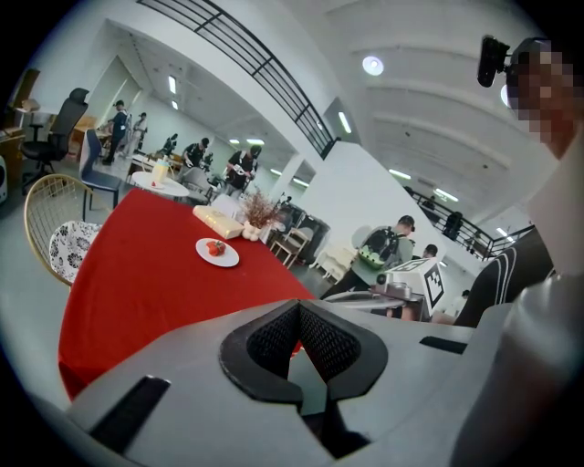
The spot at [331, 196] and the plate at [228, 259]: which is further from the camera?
spot at [331, 196]

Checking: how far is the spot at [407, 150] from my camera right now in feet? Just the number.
11.4

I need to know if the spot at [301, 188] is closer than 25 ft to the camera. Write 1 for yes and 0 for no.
1

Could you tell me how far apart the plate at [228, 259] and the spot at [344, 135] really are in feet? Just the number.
17.8

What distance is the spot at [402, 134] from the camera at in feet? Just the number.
10.1

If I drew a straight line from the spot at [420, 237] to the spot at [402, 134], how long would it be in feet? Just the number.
10.7

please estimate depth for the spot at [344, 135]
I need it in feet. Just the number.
13.5

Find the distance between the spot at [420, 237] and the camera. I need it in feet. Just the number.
7.8

